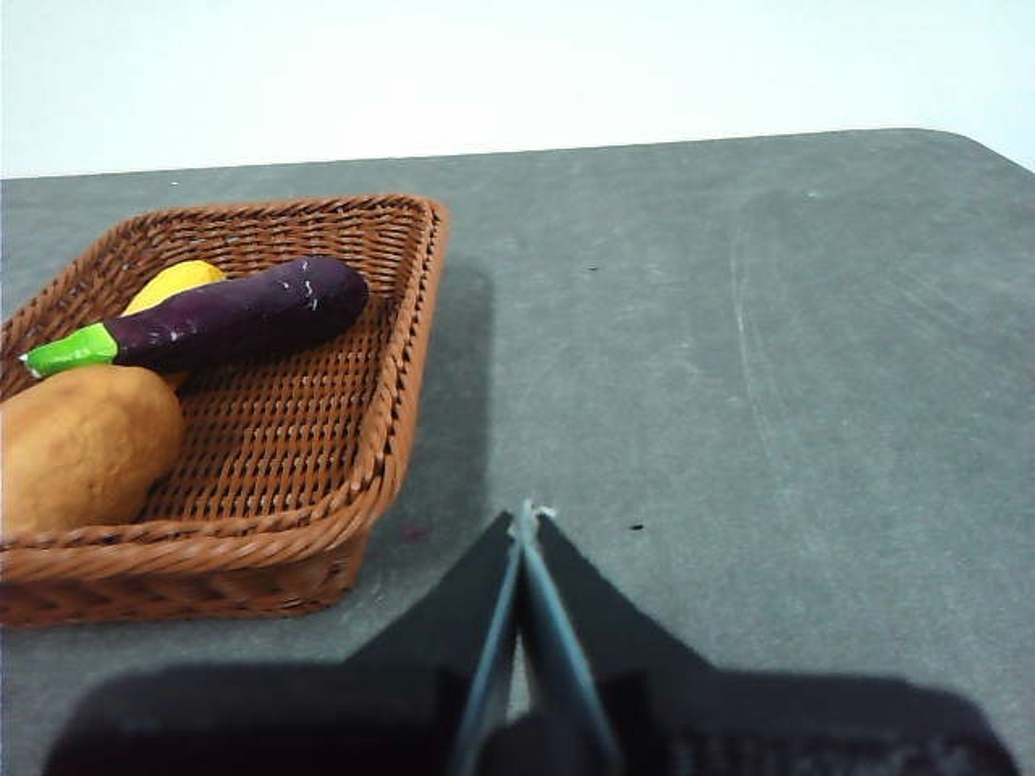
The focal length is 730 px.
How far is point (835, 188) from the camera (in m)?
0.602
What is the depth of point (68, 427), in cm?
25.8
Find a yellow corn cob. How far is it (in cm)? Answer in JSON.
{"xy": [173, 280], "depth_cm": 37.4}
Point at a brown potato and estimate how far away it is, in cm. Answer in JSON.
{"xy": [83, 447], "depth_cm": 25.8}
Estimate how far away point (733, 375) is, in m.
0.382
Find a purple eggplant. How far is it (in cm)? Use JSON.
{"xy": [225, 316], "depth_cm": 33.7}
